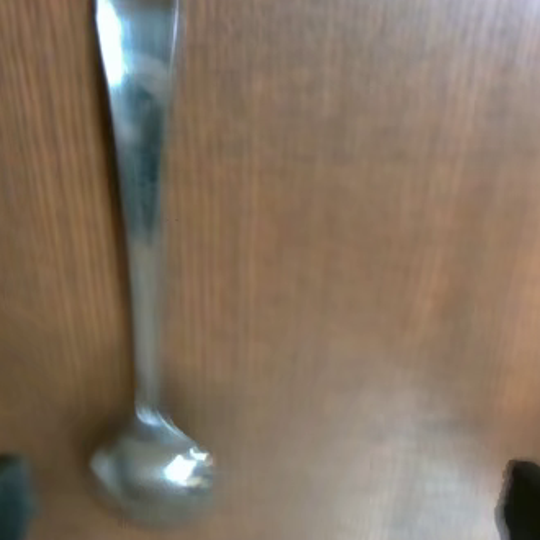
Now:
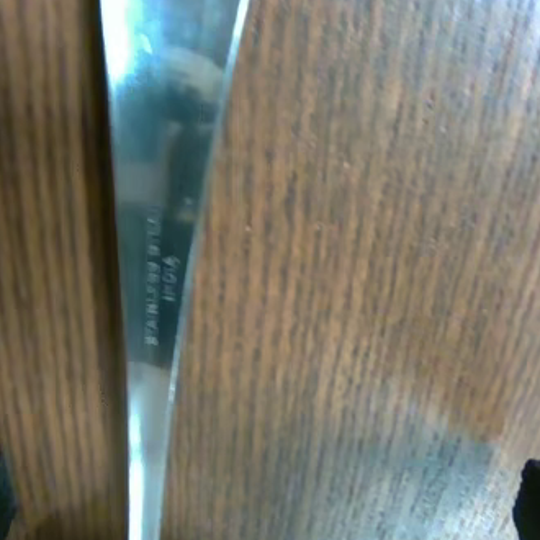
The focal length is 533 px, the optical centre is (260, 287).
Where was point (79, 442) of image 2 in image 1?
[112, 315]
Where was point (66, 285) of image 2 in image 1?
[100, 213]
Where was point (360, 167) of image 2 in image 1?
[261, 130]
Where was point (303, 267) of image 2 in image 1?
[236, 191]
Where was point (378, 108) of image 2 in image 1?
[266, 97]
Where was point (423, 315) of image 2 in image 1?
[308, 214]
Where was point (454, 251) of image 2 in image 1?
[320, 174]
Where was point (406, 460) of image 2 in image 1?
[313, 309]
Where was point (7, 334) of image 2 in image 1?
[66, 247]
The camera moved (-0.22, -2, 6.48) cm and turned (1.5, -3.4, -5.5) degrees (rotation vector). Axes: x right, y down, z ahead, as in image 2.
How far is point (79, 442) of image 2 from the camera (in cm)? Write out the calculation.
Match in image 1: (112, 315)
Lens distortion: small
Without the rotation = (112, 315) rotated by (-1.5, 3.4, 5.5) degrees = (143, 316)
Shift in y = 316 - 442 = -126 px
Pixels from centre = 316 - 287 = 29 px
Depth = (focal length * move down - pixels from centre * move ahead) / shift = (533 * (-2) - 29 * 6.48) / (-126) = (-1066 - 187.92) / (-126) = -1253.92 / (-126) = 10.0 cm
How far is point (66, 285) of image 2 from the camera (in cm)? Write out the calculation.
Match in image 1: (100, 213)
Lens distortion: small
Without the rotation = (100, 213) rotated by (-1.5, 3.4, 5.5) degrees = (141, 215)
Shift in x = 141 - 66 = 75 px
Pixels from centre = 141 - 260 = -119 px
Depth = (focal length * move right - pixels from centre * move ahead) / shift = (533 * (-0.22) - (-119) * 6.48) / 75 = (-117.26 - (-771.12)) / 75 = 653.86 / 75 = 8.7 cm
